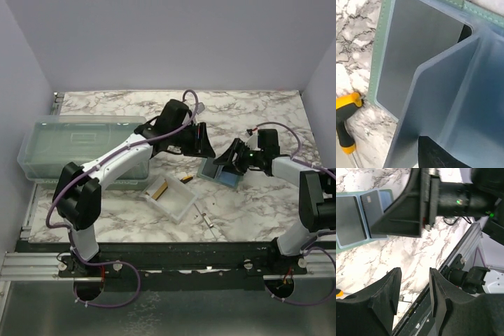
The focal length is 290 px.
**Say which is nearer to the lens: the spot at (350, 107) or the spot at (411, 93).**
spot at (411, 93)

**Say which is nearer to the lens: the spot at (421, 88) or the spot at (448, 146).**
spot at (421, 88)

**Say which is nearer to the lens: the spot at (401, 17) or the spot at (424, 104).**
spot at (424, 104)

**For this image, determine the depth of the holder at (392, 11). Report lengths in meters.**
0.181

**Any idea how far the spot at (448, 146) is from the holder at (392, 11) in meters?**
0.091

